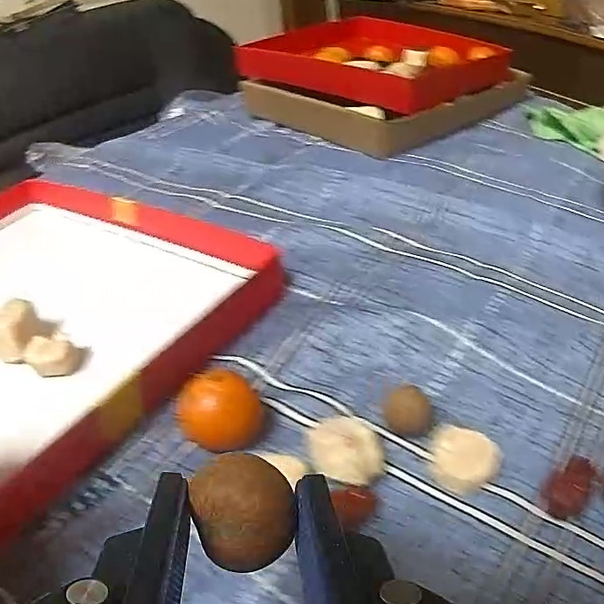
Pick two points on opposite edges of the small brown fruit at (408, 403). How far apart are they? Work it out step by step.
Physical size ~ 2.3 cm
Edge pixels: (408, 383), (408, 438)
Size in pixels = 438 - 383 = 55 px
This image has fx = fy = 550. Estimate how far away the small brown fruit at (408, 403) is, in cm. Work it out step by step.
Distance = focal length * physical size / size in pixels = 550 * 2.3 / 55 = 23.0 cm
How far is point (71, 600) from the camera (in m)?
0.08
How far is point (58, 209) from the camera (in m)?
0.42
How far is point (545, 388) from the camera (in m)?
0.23
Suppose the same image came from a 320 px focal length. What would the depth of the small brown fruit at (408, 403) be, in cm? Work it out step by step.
Distance = focal length * physical size / size in pixels = 320 * 2.3 / 55 = 13.4 cm
